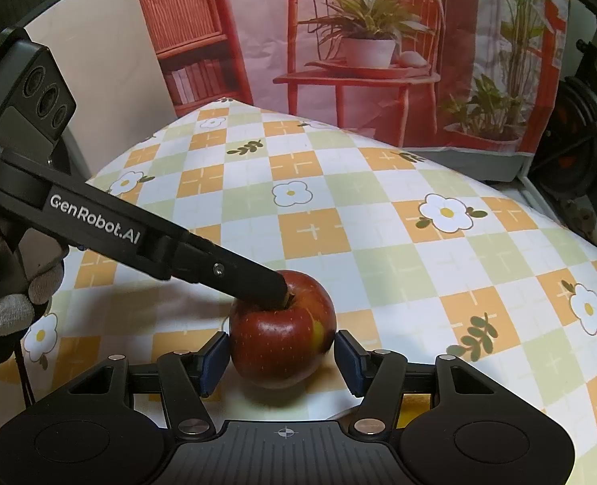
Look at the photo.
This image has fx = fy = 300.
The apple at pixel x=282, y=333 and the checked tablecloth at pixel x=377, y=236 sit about 15cm from each other.
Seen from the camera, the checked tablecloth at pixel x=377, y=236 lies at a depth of 25cm.
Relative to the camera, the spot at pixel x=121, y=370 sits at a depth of 7cm.
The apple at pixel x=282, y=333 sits 12cm from the camera.
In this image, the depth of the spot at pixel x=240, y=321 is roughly 13cm.
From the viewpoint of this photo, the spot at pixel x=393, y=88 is 71cm away.
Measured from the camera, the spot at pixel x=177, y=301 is 22cm away.
